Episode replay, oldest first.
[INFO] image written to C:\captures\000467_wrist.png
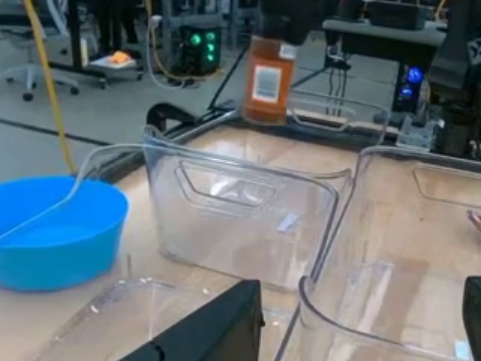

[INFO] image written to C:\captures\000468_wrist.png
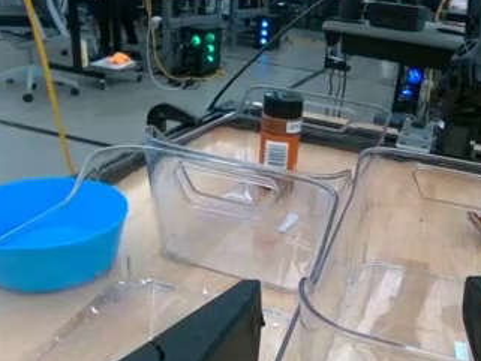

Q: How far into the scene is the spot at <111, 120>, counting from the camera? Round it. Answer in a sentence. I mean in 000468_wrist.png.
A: Along the camera's viewing axis, the spot at <111, 120> is 118 inches out.
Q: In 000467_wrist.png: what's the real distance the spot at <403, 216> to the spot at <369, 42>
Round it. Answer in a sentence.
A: The spot at <369, 42> lies at a distance from the spot at <403, 216> of about 24 inches.
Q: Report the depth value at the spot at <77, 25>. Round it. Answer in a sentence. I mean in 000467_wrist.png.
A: Judging by eye, the spot at <77, 25> is 142 inches from the camera.
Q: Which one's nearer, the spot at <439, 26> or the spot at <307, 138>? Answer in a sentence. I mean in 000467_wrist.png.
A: In the comparison between the spot at <439, 26> and the spot at <307, 138>, the closer to the camera is the spot at <307, 138>.
